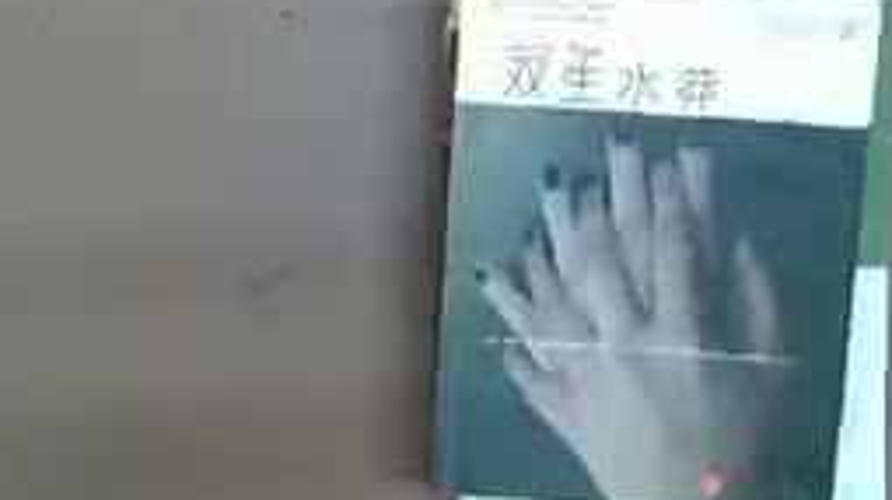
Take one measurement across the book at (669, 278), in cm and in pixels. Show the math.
Actual size ≈ 18.3 cm
Edge pixels: (445, 273), (886, 283)
Apparent size = √((886 - 445)² + (283 - 273)²) = 441 px
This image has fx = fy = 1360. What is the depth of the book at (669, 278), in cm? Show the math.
Depth = focal length · actual size / apparent size = 1360 · 18.3 / 441 = 56.4 cm
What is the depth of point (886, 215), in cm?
55.7
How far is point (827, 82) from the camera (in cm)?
52.9
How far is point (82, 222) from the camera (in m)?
0.598
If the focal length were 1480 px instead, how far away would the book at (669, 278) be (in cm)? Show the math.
Depth = focal length · actual size / apparent size = 1480 · 18.3 / 441 = 61.4 cm
